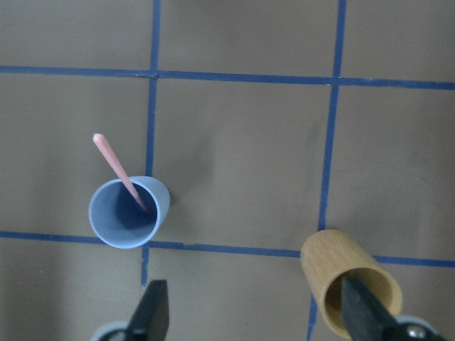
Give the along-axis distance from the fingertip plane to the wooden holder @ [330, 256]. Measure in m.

0.202 m

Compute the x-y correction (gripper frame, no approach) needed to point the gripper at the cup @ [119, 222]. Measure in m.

0.150 m to the left / 0.034 m down

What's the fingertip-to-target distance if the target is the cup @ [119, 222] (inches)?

11.5 in

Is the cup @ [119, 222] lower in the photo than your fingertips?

no

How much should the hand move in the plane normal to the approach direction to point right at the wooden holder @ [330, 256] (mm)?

101 mm to the right / 60 mm down

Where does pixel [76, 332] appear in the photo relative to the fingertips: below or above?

below

